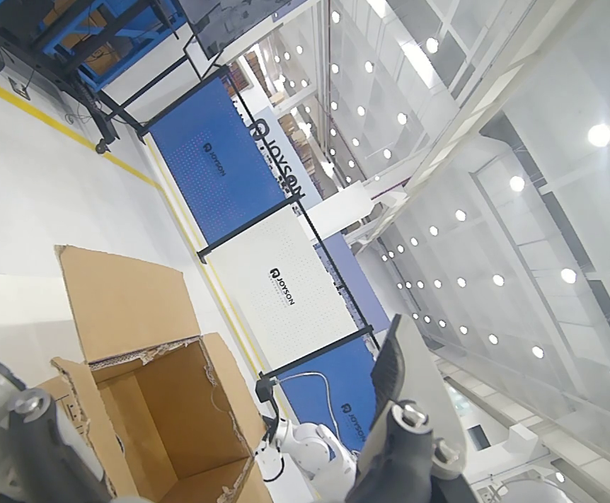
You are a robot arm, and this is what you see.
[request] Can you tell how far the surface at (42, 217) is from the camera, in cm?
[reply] approximately 140.9cm
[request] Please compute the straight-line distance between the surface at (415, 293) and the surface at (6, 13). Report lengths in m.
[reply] approximately 7.643m
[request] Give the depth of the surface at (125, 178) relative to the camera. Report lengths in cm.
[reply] approximately 259.0cm
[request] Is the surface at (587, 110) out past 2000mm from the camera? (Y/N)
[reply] Y
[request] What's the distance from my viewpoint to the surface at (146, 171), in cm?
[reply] approximately 312.4cm
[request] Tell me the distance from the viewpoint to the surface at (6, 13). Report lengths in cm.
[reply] approximately 157.3cm
